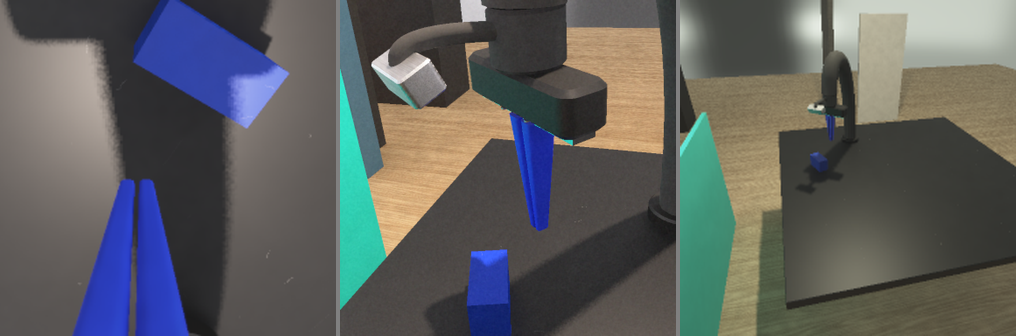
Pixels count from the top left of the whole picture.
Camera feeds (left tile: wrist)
**Distance of the block at (206, 62) from the lens?**
8.9 in

**Estimate how far from the lens the spot at pixel (292, 193) is.**
13.1 in

**Depth of the spot at pixel (129, 160) from the viewer?**
12.1 in

**How much distance separates the camera from the spot at pixel (175, 76)?**
9.0 in

**What's the depth of the spot at pixel (196, 58) in this frame?**
8.8 in

**distance from the spot at pixel (292, 193) to the block at (206, 62)?**
6.1 in

